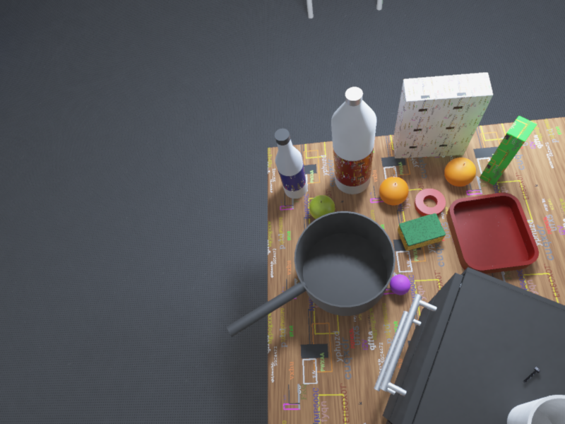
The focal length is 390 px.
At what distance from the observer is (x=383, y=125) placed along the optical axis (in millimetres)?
1832

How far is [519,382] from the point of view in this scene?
1.585 feet

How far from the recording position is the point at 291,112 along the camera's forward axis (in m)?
1.949

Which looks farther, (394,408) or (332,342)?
(332,342)

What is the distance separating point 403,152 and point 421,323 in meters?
0.423

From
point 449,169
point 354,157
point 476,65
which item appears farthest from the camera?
point 476,65

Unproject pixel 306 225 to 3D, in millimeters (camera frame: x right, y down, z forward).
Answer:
(57, 33, 942)

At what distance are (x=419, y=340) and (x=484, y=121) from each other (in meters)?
1.447

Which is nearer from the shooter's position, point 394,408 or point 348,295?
point 394,408

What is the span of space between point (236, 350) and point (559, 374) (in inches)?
47.39

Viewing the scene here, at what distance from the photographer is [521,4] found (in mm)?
2005

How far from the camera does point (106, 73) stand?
2276 mm

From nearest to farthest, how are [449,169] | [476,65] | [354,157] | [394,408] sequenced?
[394,408] → [354,157] → [449,169] → [476,65]

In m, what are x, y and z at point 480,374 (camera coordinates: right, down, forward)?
(0.252, 0.207, 0.493)

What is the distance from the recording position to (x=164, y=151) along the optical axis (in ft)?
6.461

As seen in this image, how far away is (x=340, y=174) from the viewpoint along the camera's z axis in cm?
89.2

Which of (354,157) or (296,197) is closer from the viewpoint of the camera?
(354,157)

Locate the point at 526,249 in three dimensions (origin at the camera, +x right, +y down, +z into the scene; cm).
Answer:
(52.5, 8.0, 83.6)

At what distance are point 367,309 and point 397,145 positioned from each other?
39.4cm

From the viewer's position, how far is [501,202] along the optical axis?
888 millimetres

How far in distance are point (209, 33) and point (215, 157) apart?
87.4 centimetres

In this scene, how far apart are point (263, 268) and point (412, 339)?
0.935 meters

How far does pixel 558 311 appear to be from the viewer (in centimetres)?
50.9
